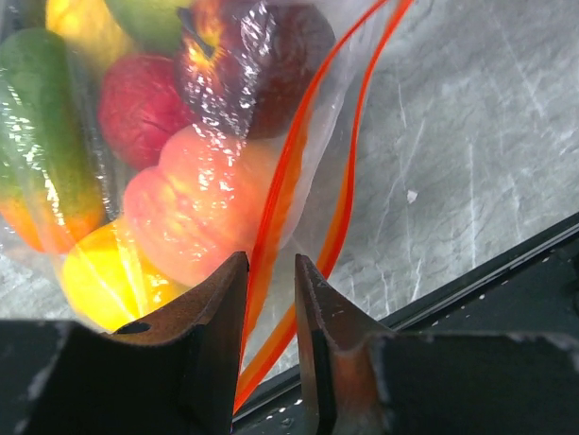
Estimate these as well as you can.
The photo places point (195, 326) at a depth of 75 mm.
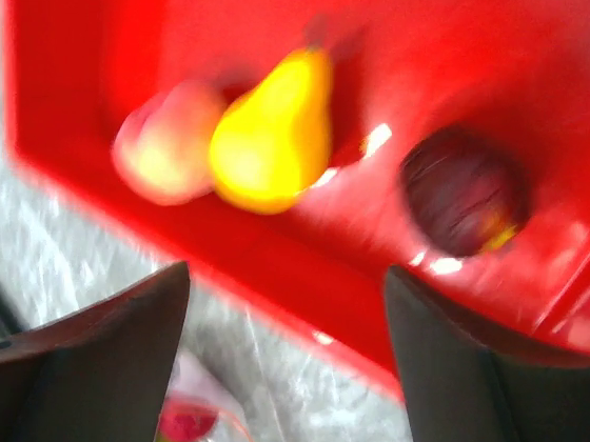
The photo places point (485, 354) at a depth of 71 mm.
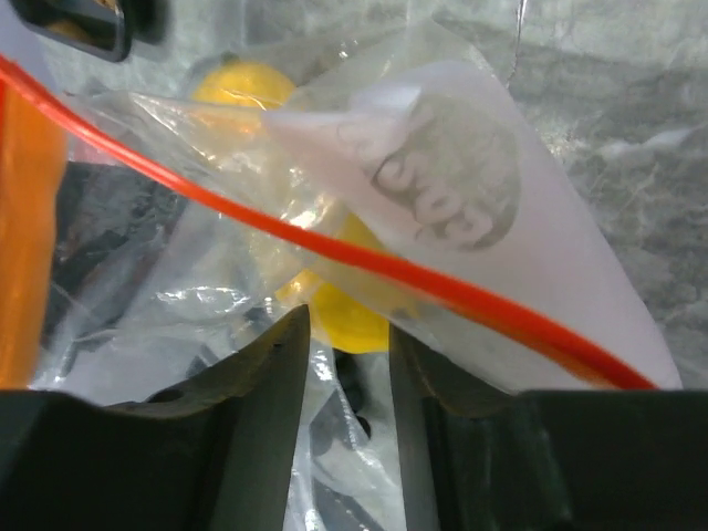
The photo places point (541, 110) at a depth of 113 mm.
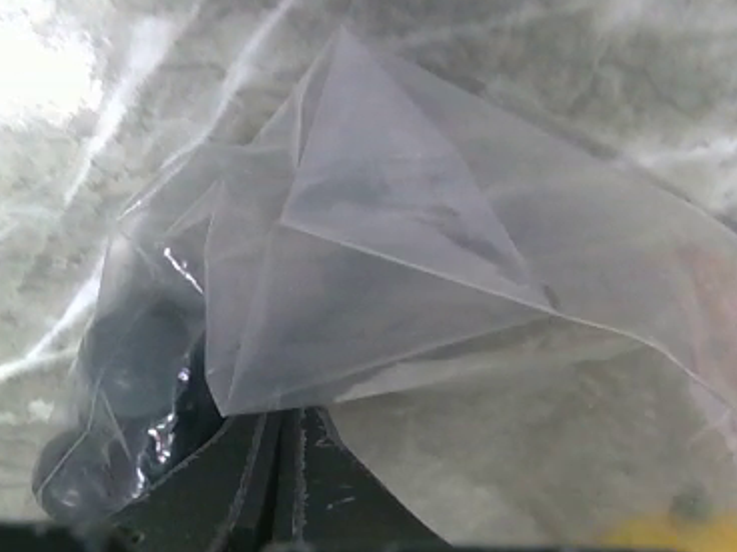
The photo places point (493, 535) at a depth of 184 mm.
